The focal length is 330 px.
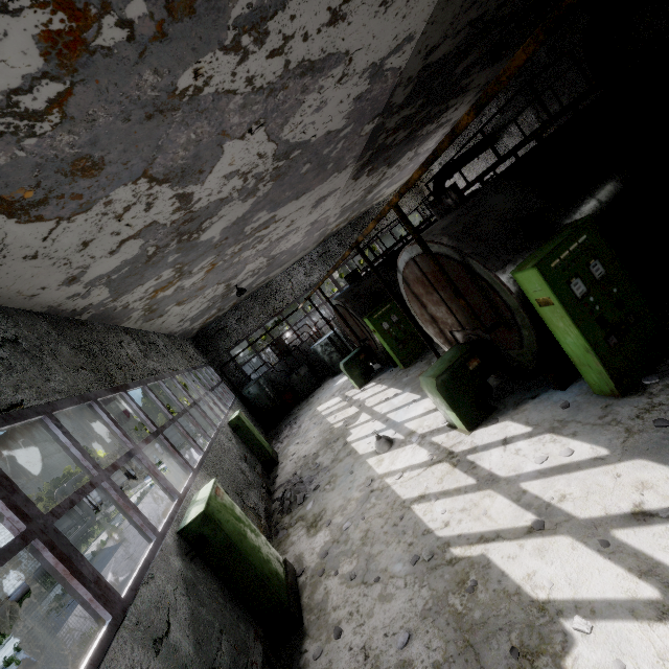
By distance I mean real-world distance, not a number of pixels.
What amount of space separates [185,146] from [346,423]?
944 centimetres

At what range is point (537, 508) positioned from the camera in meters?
4.43

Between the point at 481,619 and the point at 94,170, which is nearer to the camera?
the point at 481,619

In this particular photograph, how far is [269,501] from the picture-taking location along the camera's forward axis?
1032cm

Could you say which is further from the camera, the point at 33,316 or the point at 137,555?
the point at 137,555

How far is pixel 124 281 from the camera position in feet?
24.3

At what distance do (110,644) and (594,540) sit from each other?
4974mm

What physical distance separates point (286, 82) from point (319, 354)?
15.4m

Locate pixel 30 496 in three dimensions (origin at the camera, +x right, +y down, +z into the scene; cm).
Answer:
(-4389, 2334, 4834)

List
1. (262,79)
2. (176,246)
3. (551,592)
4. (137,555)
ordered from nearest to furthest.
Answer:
(551,592) → (262,79) → (176,246) → (137,555)

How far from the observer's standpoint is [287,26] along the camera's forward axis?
425 cm

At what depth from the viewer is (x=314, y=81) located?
5645mm

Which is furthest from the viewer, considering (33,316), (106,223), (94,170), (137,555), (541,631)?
(137,555)

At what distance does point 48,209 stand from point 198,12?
115 inches

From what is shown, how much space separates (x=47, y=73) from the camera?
2914mm

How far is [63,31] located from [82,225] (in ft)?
9.04

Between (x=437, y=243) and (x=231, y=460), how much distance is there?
8.23 metres

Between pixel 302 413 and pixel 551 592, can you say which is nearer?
pixel 551 592

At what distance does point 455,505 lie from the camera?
5398 millimetres

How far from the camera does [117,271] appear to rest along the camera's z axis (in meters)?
6.78

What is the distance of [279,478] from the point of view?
38.0 ft

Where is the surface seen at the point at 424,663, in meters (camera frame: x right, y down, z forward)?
(1.01, 3.69, 3.75)

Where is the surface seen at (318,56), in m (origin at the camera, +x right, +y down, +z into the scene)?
(-0.25, -4.29, 5.17)
